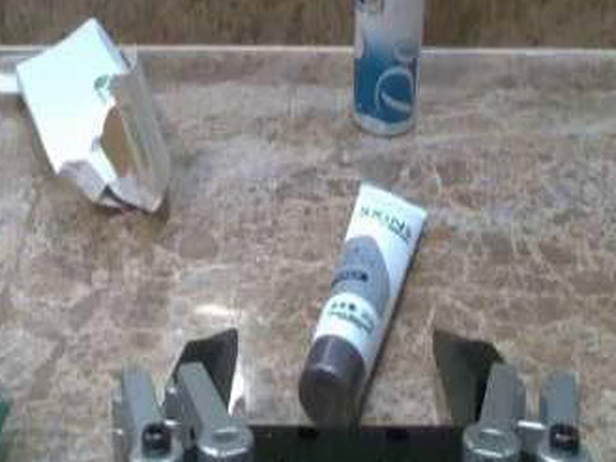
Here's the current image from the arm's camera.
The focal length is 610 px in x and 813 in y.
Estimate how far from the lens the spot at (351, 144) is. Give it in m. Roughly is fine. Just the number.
0.34

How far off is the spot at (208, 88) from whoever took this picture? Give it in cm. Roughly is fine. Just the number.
40

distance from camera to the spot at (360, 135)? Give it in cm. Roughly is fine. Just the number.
35

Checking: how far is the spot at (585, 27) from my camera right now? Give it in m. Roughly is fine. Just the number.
0.40

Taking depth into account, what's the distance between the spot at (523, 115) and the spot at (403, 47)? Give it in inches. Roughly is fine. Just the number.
3

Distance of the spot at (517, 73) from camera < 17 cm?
No.

